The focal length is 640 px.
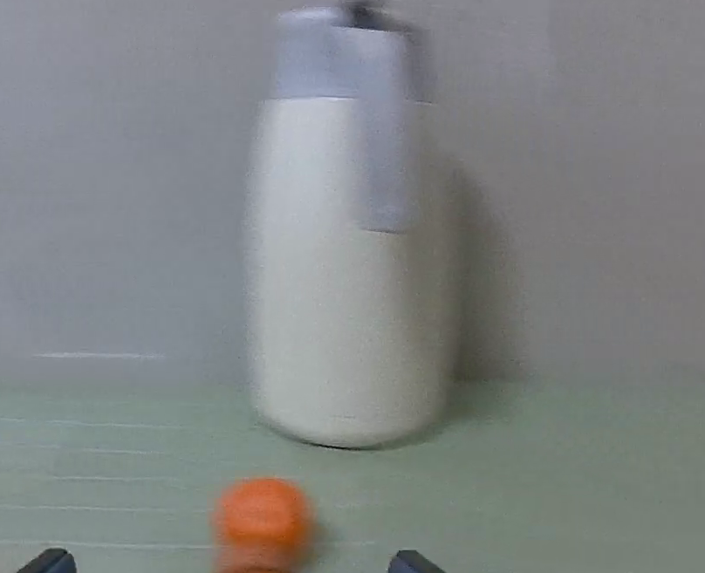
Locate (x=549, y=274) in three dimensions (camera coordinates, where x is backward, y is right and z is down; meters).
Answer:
(-0.495, 0.155, -0.014)

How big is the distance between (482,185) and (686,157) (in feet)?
0.616

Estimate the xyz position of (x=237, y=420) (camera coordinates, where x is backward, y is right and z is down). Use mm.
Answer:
(-414, -75, 88)

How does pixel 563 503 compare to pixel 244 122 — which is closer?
pixel 563 503

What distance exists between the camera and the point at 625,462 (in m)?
0.374

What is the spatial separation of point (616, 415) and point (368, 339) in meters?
0.214

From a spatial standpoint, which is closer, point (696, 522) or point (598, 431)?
point (696, 522)

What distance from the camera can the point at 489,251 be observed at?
0.487 m

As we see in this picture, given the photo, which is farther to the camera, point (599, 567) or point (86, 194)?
point (86, 194)

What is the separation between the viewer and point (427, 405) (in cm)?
39.2

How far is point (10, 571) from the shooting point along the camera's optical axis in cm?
24.1

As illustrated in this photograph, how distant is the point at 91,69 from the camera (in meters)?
0.430

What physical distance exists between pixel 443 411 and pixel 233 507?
0.215 meters

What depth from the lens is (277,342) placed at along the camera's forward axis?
381 millimetres

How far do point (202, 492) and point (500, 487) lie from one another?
0.538 ft

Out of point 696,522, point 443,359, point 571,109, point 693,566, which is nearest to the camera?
point 693,566

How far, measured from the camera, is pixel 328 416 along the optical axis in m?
0.373

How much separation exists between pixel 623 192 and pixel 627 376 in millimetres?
153

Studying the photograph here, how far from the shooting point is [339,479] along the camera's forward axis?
0.346 metres

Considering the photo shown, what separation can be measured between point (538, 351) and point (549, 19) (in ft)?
0.857

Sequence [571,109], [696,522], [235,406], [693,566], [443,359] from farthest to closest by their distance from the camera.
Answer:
1. [571,109]
2. [235,406]
3. [443,359]
4. [696,522]
5. [693,566]

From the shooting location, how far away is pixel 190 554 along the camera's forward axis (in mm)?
270

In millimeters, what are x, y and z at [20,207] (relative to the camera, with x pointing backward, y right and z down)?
(-444, -246, -69)
